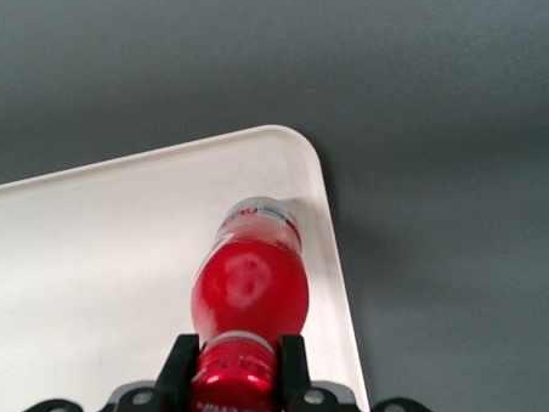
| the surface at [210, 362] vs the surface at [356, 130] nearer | The surface at [210, 362] |
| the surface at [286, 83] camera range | 33cm |
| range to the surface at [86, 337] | 35cm |
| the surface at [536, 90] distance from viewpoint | 32cm |
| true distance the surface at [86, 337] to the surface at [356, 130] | 25cm |
